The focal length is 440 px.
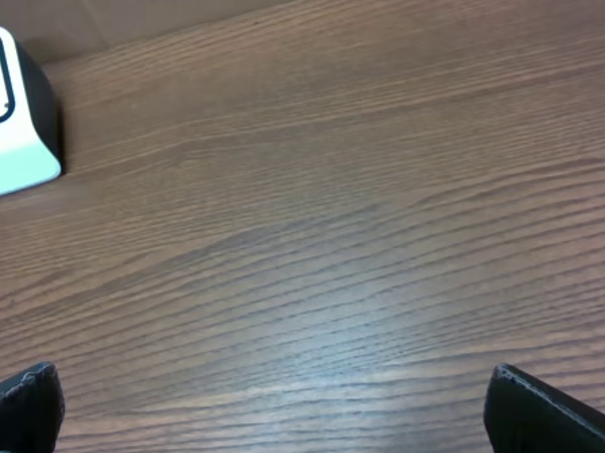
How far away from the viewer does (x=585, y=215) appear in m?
0.333

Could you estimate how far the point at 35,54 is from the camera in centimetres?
45.6

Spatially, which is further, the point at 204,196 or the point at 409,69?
the point at 409,69

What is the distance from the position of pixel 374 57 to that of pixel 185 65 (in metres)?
0.189

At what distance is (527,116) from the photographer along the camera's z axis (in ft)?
1.230

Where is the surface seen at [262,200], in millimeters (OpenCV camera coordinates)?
(-34, -22, 365)

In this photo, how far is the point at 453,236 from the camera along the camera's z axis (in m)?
0.335

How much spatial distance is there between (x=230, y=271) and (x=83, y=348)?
0.419 ft

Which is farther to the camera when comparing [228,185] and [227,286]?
[228,185]

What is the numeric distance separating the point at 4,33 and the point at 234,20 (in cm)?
21.8

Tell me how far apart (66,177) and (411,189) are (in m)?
0.311

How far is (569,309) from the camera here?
30.6cm

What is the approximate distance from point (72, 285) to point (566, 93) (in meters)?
0.442

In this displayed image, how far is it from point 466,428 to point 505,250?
0.127 m

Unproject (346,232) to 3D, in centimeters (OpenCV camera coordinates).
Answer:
(3.3, 0.5, 34.5)

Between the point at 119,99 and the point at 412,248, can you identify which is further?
the point at 119,99

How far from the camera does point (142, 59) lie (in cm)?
45.2

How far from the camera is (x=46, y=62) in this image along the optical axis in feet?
1.528

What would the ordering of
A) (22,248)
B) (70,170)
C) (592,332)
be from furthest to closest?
(70,170) > (22,248) > (592,332)

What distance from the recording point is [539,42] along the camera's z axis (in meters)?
0.408

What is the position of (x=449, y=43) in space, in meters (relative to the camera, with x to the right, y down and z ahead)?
(0.136, -0.171, 0.417)

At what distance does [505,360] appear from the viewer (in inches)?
11.64

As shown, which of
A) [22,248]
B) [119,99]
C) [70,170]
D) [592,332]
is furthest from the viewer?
[119,99]
